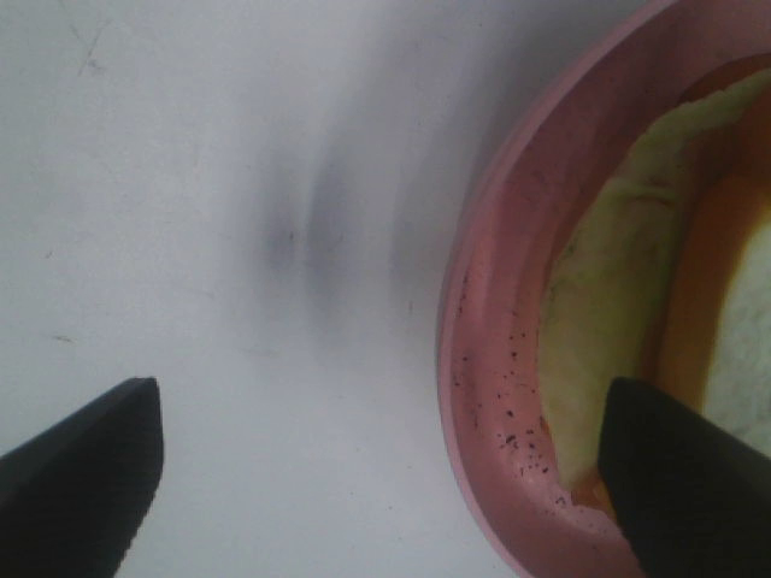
Does the hand's line of travel pass the round pink dish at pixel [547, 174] at a distance of 0.035 metres or less? Return JSON.
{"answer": false}
If the hand keeps moving straight where it points, how far until the fingertips are level with the round pink dish (m)? Return JSON.
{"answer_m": 0.073}
